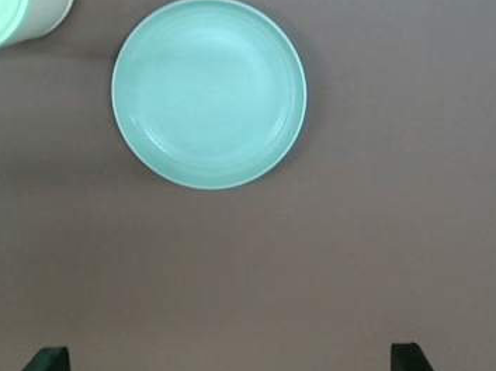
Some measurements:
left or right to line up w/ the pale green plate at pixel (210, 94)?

In the photo, the pale green plate at pixel (210, 94) is found to the left of the gripper.

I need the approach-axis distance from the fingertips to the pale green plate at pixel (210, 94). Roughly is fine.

The approach depth from the fingertips to the pale green plate at pixel (210, 94) is about 17 inches.

